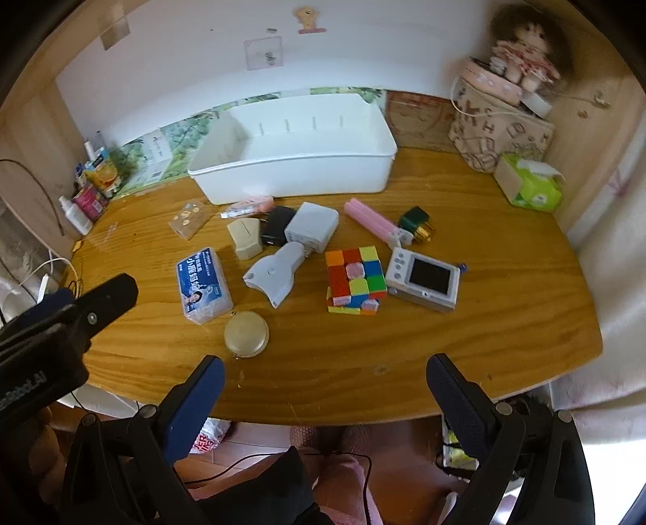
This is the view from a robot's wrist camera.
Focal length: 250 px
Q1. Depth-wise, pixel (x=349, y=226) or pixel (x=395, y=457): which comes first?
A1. It looks like pixel (x=349, y=226) is nearer.

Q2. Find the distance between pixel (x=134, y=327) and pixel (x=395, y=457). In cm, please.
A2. That's roughly 103.3 cm.

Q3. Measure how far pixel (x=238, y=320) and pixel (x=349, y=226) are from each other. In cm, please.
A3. I get 19.8 cm.

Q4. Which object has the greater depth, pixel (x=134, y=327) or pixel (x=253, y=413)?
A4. My answer is pixel (x=134, y=327).

